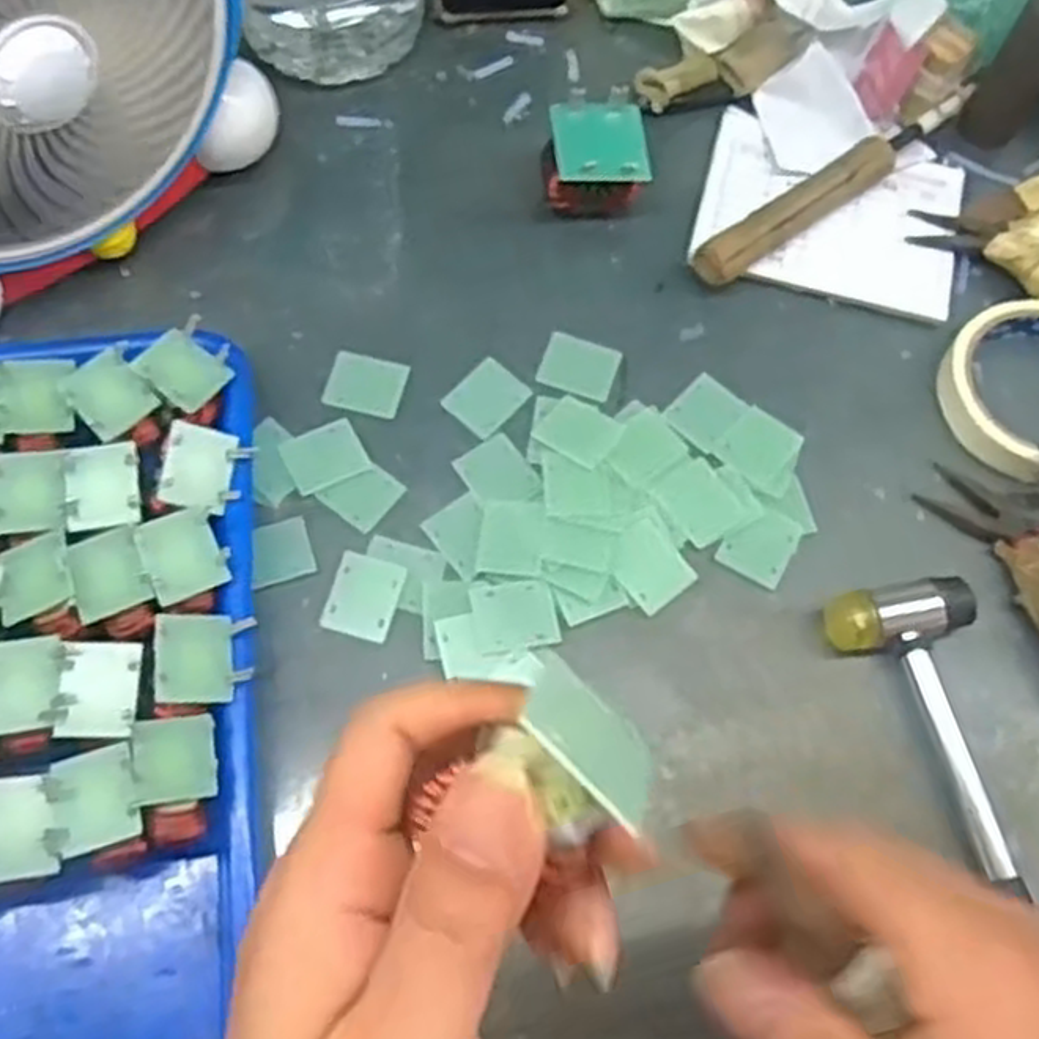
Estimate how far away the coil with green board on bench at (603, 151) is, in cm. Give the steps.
Endpoints: (596, 102), (596, 218)
Actual size ≈ 5.9 cm
Size in pixels = 218 - 102 = 116 px
Focal length ≈ 1120 px
Distance from the camera = focal length × actual size / size in pixels = 1120 × 5.9 / 116 = 57.0 cm
